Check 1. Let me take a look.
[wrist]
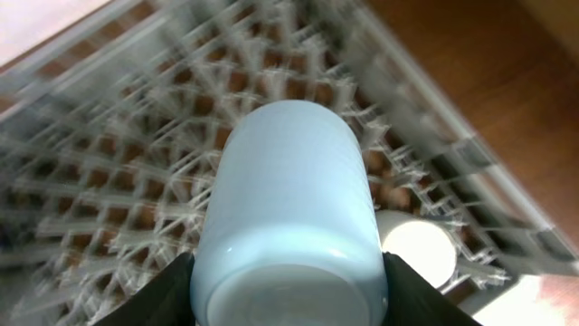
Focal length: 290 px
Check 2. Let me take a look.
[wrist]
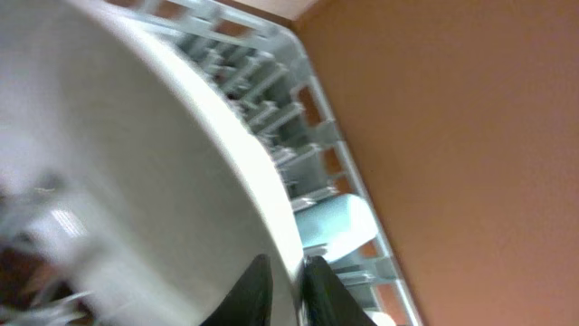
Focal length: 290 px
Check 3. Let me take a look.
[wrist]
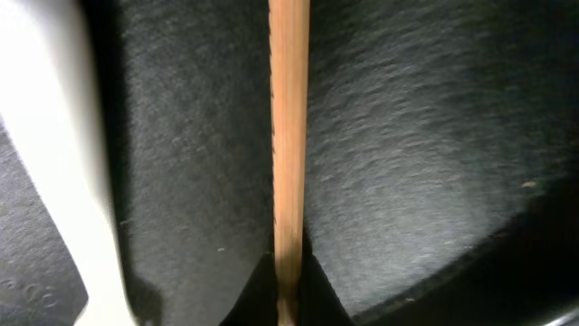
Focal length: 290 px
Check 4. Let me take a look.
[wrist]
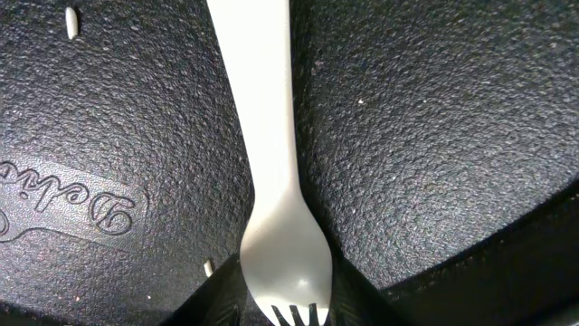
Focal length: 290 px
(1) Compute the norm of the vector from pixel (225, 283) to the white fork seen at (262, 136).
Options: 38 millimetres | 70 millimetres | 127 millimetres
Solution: 38 millimetres
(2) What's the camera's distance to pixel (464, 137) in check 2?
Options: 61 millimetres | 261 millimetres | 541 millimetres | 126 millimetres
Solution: 541 millimetres
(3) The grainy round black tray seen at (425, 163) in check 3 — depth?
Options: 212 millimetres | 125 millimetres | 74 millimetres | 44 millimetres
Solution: 74 millimetres
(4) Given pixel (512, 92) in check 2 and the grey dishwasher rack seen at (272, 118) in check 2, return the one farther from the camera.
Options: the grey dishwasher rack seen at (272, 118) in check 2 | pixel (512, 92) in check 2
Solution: pixel (512, 92) in check 2
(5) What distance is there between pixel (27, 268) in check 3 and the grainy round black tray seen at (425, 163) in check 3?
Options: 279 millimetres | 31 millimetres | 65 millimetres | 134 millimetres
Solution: 134 millimetres
